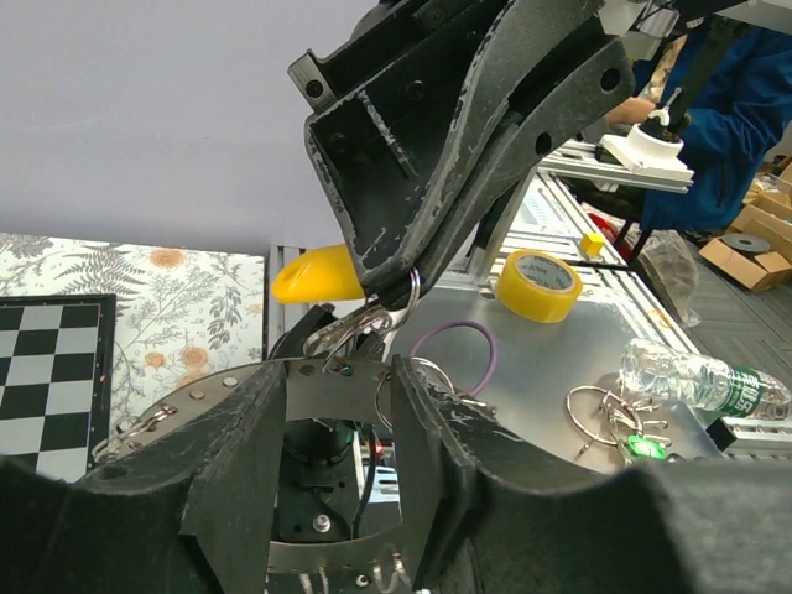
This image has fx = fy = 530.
Considering the gripper fingers open to 0.07 m, is the tape roll too wide to fit between them?
A) Yes
B) No
A
To get to the tape roll, what vertical direction in the photo does the bottle need to move in?
A) up
B) down
A
Would a person carrying the bottle over to the tape roll have to move it toward the right or the left side of the photo?
A) right
B) left
B
